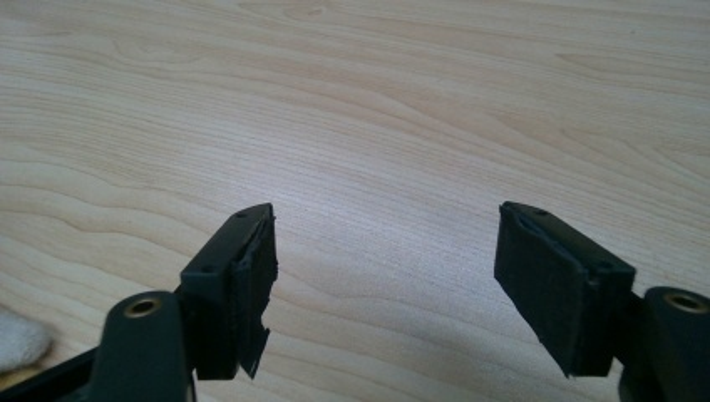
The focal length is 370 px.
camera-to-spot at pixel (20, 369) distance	15 cm
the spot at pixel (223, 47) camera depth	24 cm
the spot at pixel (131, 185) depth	19 cm
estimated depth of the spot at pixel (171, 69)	24 cm
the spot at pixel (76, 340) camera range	15 cm
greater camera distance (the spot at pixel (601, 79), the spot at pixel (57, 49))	the spot at pixel (57, 49)
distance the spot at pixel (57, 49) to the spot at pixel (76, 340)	23 cm
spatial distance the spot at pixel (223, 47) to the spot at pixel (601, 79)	23 cm
